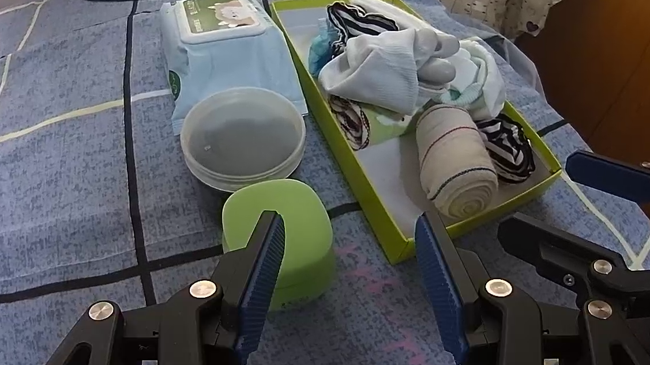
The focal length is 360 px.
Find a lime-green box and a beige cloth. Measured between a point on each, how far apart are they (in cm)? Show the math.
Lime-green box: at (398, 247), depth ≈ 19.1 cm
Beige cloth: at (459, 182), depth ≈ 19.9 cm
Offset in the image plane ≈ 5.1 cm
Depth offset = 19.9 - 19.1 = 0.8 cm
Straight-line distance = √(offset in the image plane² + depth offset²) = √(5.1² + 0.8²) = 5.2 cm
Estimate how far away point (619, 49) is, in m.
0.73
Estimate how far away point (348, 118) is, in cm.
25.8
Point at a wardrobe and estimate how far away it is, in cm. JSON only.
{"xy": [645, 54], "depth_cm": 66.5}
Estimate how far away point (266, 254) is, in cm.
9.4
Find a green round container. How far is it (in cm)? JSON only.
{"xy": [308, 265], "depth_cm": 14.1}
